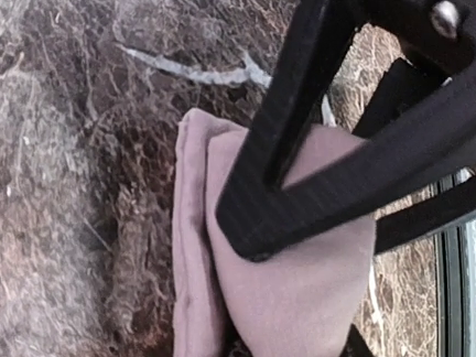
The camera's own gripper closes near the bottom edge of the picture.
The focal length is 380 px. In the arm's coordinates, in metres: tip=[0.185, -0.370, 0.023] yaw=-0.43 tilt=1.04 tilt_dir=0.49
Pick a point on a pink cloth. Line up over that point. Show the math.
Pink cloth: at (291, 304)
Going straight down, the gripper lands at: (263, 334)
Offset right in the picture ≈ -0.019 m (as if seen from straight overhead; perspective puts the point's pixel right of the landing spot)
Offset up in the picture ≈ 0.012 m
Picture right, in the arm's axes = (cos(yaw), sin(yaw)) = (cos(-0.43), sin(-0.43)) = (0.909, -0.417)
Picture up, in the arm's axes = (-sin(yaw), cos(yaw)) = (0.417, 0.909)
Move = offset right · picture right + offset up · picture up = -0.019 · (0.909, -0.417) + 0.012 · (0.417, 0.909) = (-0.012, 0.019) m
Target = tip + move = (0.185, -0.370) + (-0.012, 0.019) = (0.173, -0.351) m
Length of the move = √((-0.012)² + 0.019²) = 0.022 m
Lined up before the move (within 0.02 m)? 0.022 ≥ 0.02, so no
